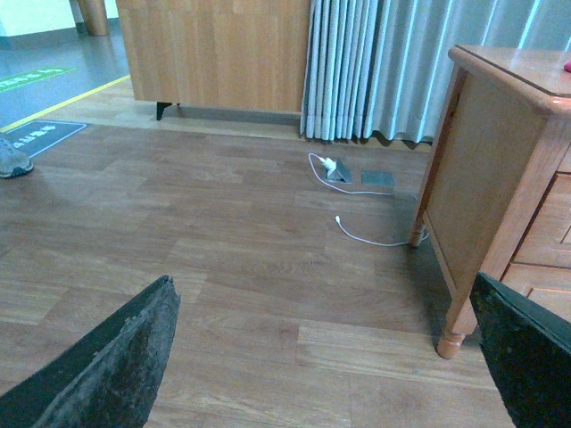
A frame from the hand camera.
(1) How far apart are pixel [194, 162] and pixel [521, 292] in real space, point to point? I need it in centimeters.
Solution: 120.3cm
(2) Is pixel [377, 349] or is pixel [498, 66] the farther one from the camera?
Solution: pixel [377, 349]
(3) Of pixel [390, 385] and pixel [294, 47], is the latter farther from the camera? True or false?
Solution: true
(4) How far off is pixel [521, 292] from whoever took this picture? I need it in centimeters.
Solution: 58.4cm
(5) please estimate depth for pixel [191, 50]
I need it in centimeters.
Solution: 165.0cm
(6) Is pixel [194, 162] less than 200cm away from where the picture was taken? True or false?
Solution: true
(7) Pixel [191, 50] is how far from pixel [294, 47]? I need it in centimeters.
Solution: 48.6cm
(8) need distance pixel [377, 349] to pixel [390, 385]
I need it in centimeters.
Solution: 8.5cm
